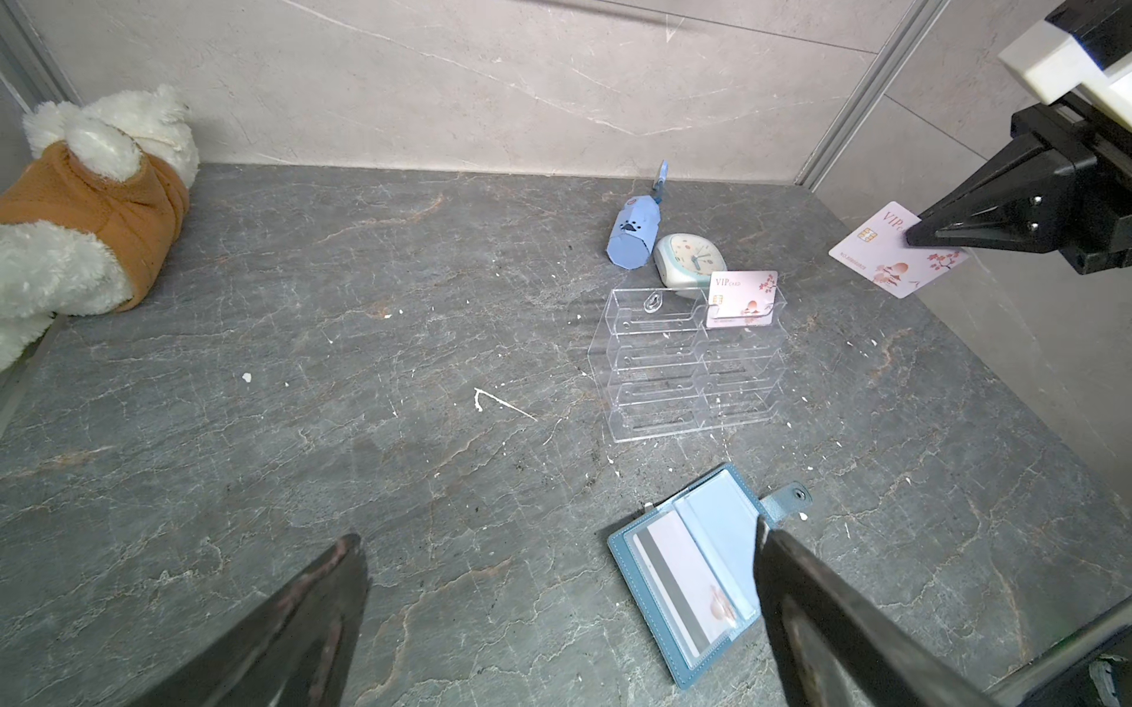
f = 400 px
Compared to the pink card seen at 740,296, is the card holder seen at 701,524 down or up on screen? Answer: down
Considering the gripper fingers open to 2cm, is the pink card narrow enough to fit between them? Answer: Nope
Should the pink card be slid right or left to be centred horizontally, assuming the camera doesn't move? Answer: left
